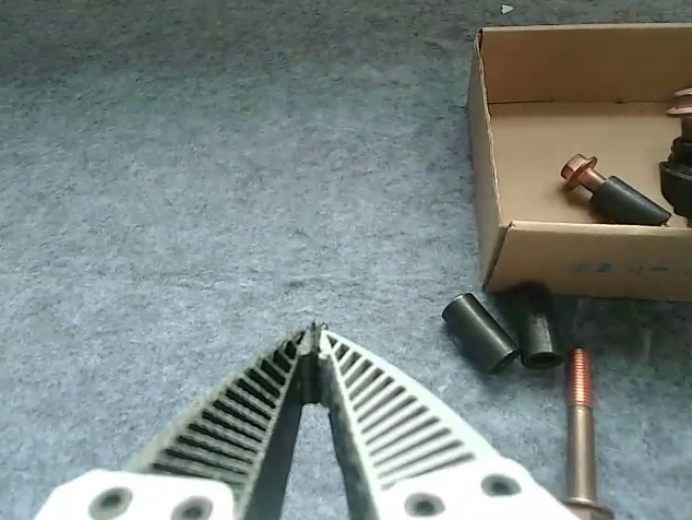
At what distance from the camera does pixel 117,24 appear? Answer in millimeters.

Approximately 424 mm.

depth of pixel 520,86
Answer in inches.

It's roughly 12.2 in from the lens.

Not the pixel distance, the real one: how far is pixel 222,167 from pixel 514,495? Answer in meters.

It comes to 0.276 m.

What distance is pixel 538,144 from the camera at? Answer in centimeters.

29.9 cm, roughly.

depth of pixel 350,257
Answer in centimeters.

That's 26.4 cm.

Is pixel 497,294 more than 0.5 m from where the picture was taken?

Nope.

